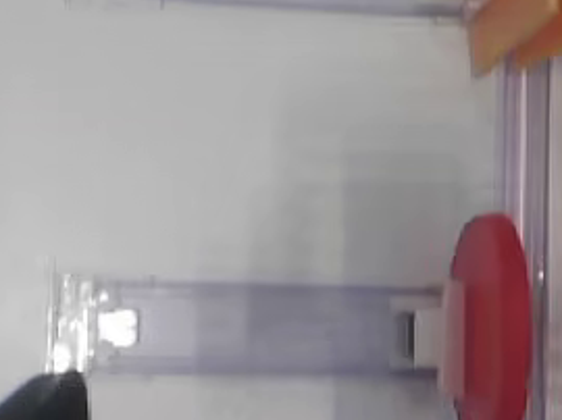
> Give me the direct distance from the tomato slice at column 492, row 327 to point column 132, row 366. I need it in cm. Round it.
14
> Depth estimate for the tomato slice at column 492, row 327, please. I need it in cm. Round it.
32
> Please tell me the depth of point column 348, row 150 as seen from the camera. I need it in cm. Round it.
39
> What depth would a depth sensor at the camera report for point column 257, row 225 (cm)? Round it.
39
